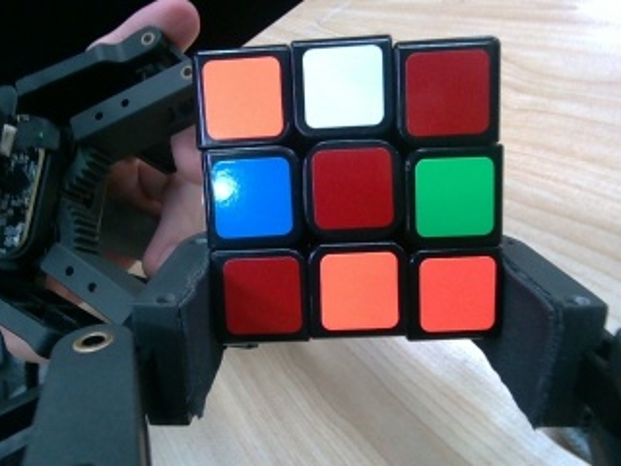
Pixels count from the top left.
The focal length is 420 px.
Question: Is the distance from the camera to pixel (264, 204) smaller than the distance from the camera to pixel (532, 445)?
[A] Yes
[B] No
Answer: A

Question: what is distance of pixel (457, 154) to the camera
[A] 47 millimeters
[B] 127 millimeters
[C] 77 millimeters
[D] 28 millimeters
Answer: C

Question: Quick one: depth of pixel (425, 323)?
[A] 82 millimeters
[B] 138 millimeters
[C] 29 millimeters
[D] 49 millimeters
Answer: A

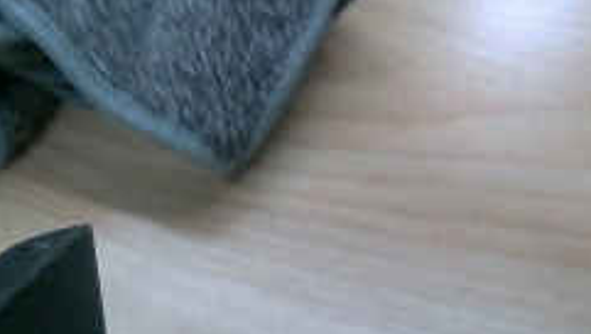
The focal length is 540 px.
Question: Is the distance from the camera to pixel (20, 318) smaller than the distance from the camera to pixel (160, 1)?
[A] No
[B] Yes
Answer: B

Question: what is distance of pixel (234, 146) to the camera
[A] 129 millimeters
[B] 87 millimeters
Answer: A

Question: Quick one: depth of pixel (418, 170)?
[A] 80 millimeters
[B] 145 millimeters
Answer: B

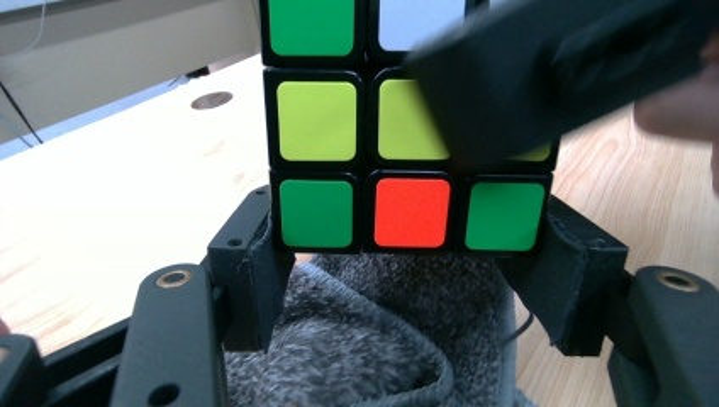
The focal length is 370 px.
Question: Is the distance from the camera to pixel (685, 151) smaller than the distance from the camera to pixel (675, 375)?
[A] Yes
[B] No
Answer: B

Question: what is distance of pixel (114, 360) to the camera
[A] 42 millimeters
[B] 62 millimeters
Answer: B

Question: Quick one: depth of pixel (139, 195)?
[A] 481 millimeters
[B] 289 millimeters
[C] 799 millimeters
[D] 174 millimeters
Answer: B

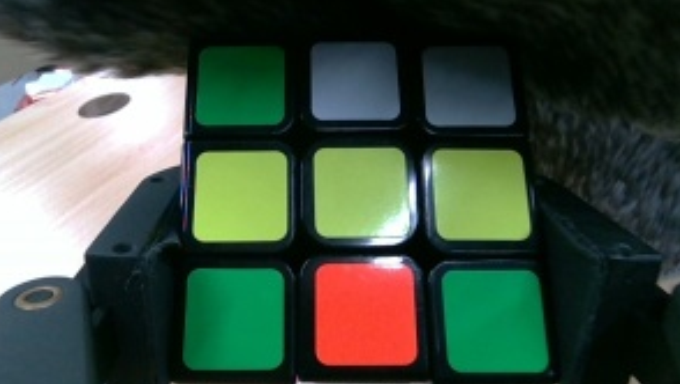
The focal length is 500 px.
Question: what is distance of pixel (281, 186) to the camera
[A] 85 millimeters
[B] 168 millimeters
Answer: A

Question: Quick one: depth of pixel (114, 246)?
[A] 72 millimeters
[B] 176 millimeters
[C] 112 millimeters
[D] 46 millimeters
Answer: A

